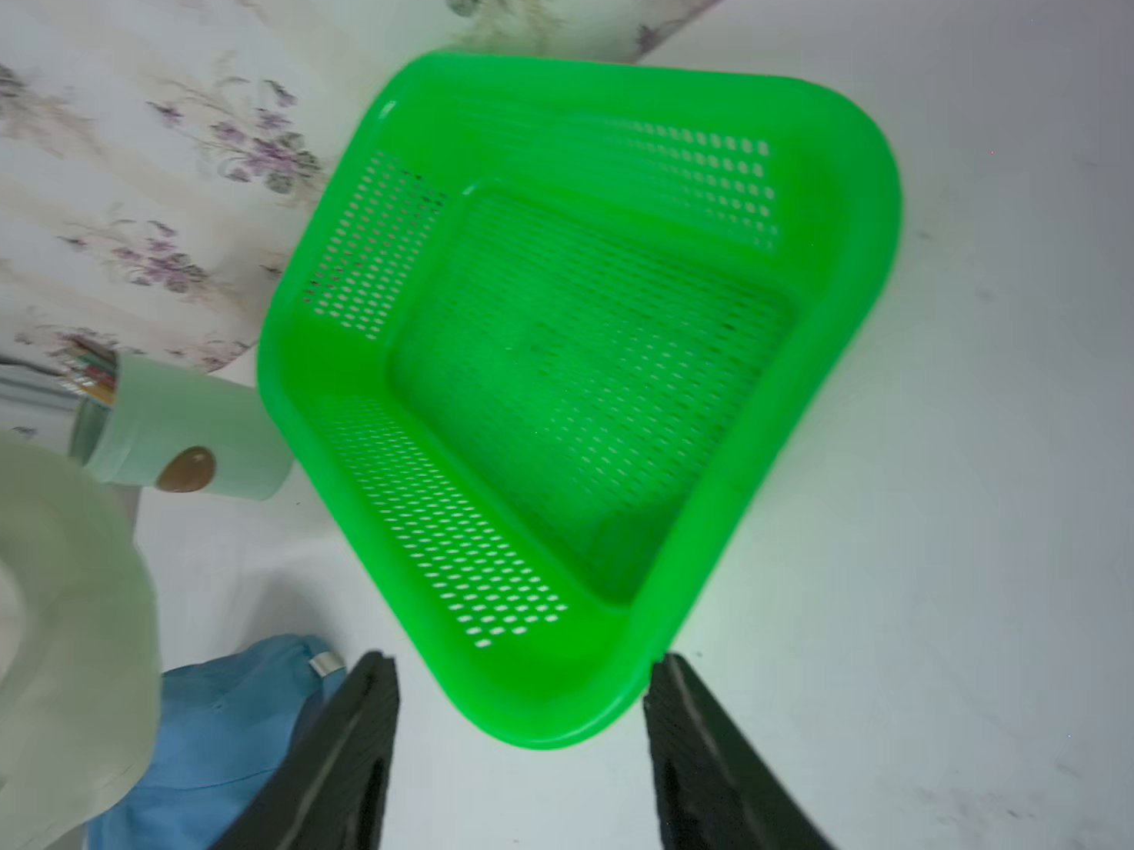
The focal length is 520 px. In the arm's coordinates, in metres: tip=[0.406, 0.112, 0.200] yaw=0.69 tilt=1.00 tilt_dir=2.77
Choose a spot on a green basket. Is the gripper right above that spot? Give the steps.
Green basket: pixel (585, 278)
Going straight down, the gripper lands at: (766, 633)
Gap right in the image ≈ -0.080 m
Gap up in the image ≈ 0.202 m
Image right, in the arm's axes = (cos(yaw), sin(yaw)) = (cos(0.69), sin(0.69)) = (0.771, 0.637)
Image up, in the arm's axes = (-sin(yaw), cos(yaw)) = (-0.637, 0.771)
Move = gap right × image right + gap up × image up = -0.080 × (0.771, 0.637) + 0.202 × (-0.637, 0.771) = (-0.190, 0.105) m
Goal = tip + move = (0.406, 0.112) + (-0.190, 0.105) = (0.216, 0.217) m
Distance to move = √((-0.190)² + 0.105²) = 0.217 m
Lined up (within 0.02 m)? 0.217 ≥ 0.02, so no
